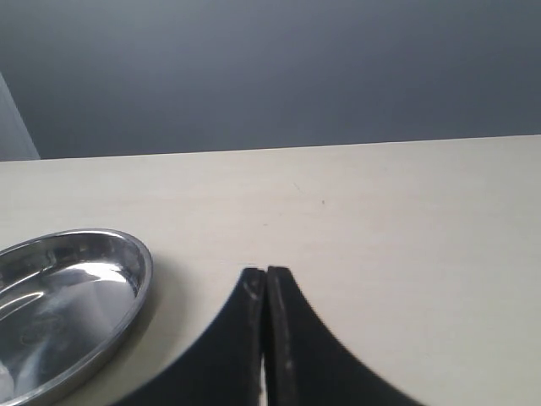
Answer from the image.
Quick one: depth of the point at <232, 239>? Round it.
40 cm
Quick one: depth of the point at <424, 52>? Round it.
65 cm
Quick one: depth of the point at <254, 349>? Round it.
8 cm
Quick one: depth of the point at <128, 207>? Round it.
49 cm
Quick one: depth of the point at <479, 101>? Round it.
67 cm
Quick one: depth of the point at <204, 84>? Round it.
78 cm
